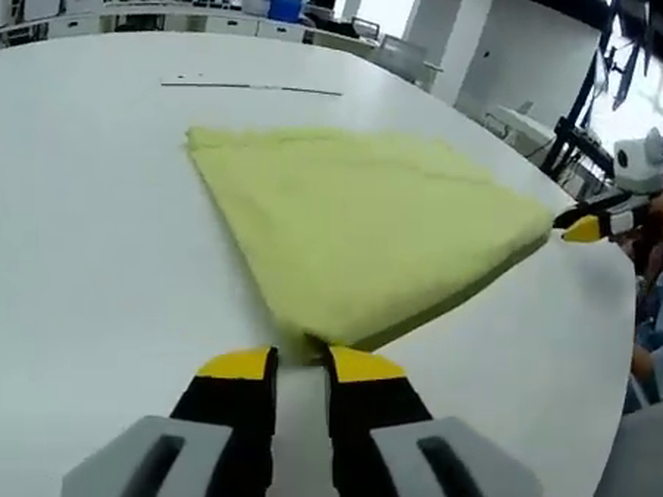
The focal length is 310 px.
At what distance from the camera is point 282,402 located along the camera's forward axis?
113 millimetres

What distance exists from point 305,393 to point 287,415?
0.042 feet

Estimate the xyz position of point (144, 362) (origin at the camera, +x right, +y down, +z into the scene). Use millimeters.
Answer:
(-73, 48, 103)

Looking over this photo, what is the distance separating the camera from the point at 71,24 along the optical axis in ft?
3.312

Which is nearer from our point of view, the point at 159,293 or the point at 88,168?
the point at 159,293

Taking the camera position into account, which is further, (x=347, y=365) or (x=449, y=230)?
(x=449, y=230)

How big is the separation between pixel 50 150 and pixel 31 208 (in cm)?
7.8

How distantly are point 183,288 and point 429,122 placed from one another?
1.728 feet

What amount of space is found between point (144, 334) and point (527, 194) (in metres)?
0.502

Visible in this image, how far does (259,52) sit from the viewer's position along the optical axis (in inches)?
23.83

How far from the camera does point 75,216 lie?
0.447 ft

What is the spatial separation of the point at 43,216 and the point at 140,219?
6.8 cm

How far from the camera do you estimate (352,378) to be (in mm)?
94

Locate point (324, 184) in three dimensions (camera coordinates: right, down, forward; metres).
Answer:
(-0.005, -0.048, 0.231)

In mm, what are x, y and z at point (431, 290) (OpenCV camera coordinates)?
(59, 25, 176)

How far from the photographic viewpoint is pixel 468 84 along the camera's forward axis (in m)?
4.465

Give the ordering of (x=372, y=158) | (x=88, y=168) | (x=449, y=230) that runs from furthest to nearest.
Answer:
(x=372, y=158) > (x=449, y=230) > (x=88, y=168)

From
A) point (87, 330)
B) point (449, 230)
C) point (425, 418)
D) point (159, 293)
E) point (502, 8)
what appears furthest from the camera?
point (502, 8)

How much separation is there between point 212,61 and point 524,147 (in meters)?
2.318

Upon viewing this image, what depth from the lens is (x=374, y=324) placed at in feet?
0.483

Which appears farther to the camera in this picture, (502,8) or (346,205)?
(502,8)

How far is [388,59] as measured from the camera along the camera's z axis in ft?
8.189

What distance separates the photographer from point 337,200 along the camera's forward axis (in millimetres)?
218
